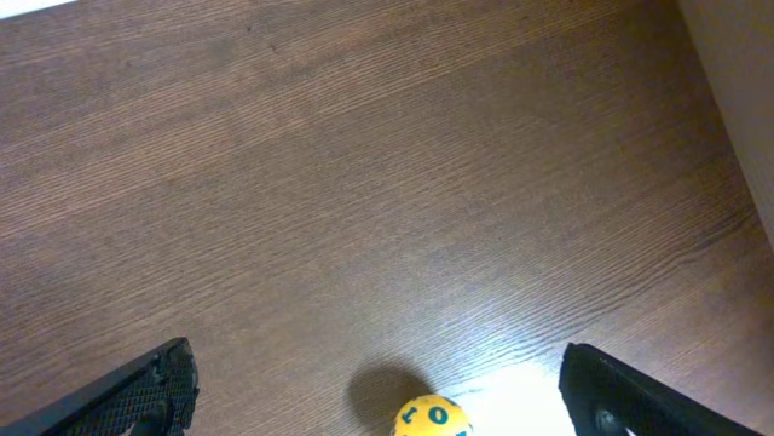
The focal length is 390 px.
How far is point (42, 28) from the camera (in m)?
0.289
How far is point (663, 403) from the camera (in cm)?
6.4
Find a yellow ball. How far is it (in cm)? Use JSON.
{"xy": [431, 417], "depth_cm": 28.4}
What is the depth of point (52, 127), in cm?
28.6
